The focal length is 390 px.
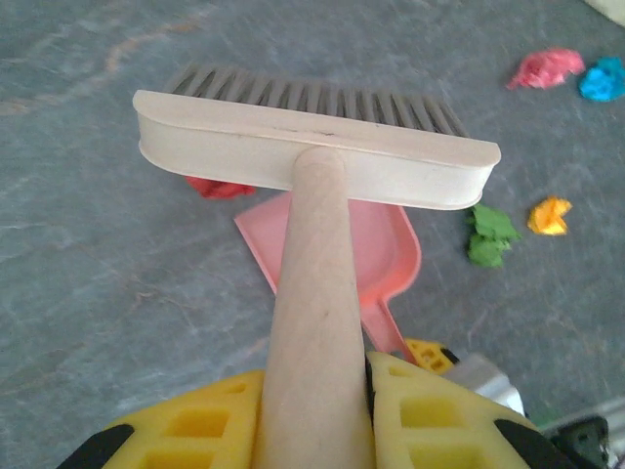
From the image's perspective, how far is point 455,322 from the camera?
1.342 ft

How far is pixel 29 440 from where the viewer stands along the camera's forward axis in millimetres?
292

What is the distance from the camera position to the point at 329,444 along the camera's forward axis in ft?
0.22

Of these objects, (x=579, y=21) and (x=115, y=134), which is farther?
(x=579, y=21)

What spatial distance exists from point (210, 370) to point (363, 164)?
0.25m

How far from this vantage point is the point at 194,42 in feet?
1.00

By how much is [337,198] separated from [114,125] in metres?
0.24

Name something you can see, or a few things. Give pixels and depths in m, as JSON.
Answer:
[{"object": "brush handle", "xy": [312, 293], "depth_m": 0.090}]

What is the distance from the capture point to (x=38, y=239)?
0.926 feet

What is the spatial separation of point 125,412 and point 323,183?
11.39 inches

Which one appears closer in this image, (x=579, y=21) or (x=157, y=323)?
(x=157, y=323)

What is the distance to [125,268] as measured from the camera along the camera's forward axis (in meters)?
0.30

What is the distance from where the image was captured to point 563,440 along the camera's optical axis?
1.437ft

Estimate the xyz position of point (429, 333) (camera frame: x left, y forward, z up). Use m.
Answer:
(-0.127, 0.400, -0.102)

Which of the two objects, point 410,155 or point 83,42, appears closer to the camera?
point 410,155

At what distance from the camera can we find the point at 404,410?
0.07m

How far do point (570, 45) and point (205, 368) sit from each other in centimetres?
51.4

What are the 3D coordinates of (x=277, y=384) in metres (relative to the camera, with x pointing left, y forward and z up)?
(0.006, 0.075, -0.029)
